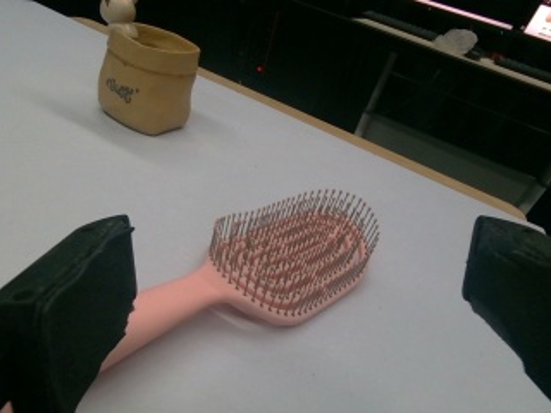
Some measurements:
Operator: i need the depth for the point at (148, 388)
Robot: About 15.3 centimetres.
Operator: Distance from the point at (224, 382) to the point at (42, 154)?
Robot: About 21.2 centimetres apart.
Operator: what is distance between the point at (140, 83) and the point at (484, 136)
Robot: Straight line: 166.1 centimetres.
